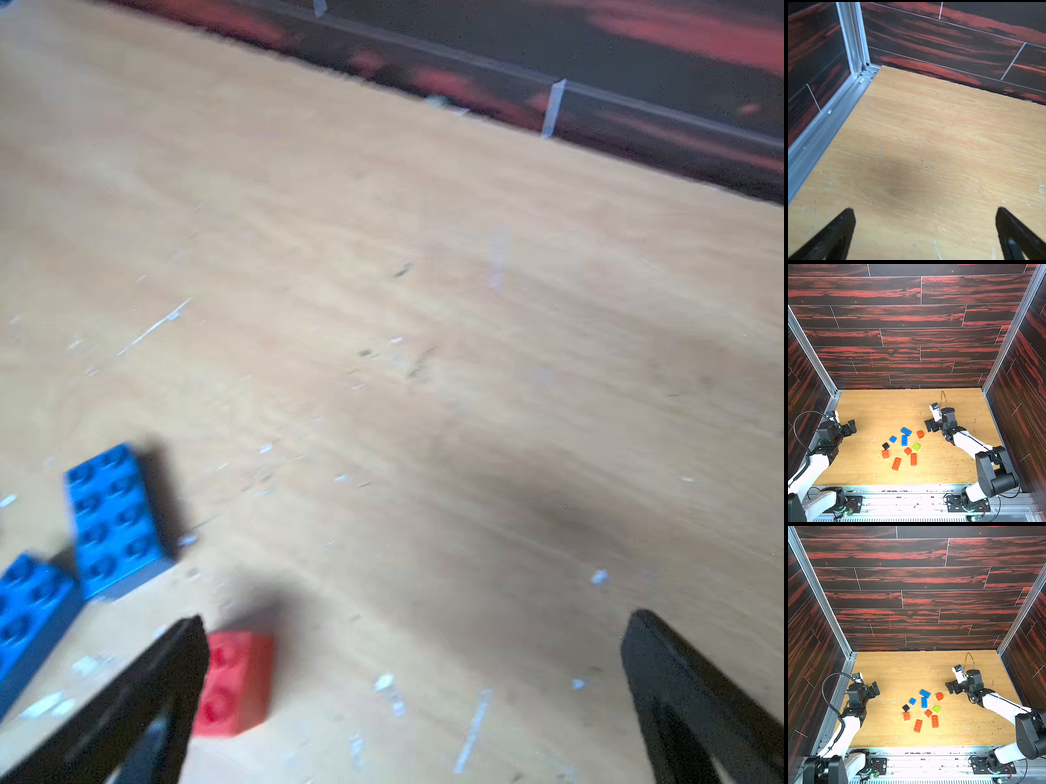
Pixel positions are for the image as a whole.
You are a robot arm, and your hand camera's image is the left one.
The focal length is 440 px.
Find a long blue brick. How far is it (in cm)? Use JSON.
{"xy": [115, 519], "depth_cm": 20.4}
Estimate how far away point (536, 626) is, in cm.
20.6
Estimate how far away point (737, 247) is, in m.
0.318
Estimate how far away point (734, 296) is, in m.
0.297
